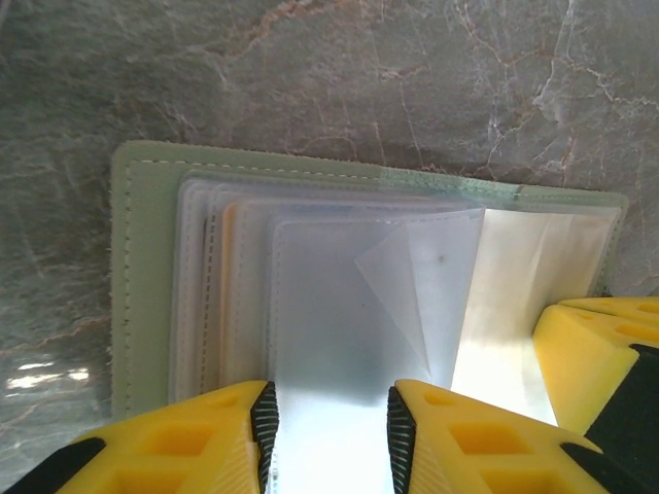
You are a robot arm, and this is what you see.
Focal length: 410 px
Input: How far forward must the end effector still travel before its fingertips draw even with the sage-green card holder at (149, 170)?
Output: 1.1cm.
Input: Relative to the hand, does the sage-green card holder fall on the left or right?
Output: My answer: left.
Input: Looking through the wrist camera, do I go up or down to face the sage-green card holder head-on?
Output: Looks like up.
